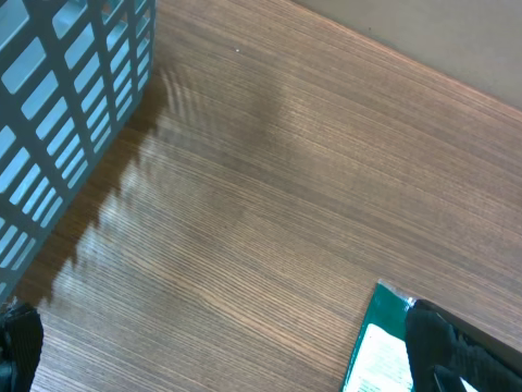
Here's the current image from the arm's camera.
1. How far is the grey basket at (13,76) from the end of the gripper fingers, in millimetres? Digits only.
143
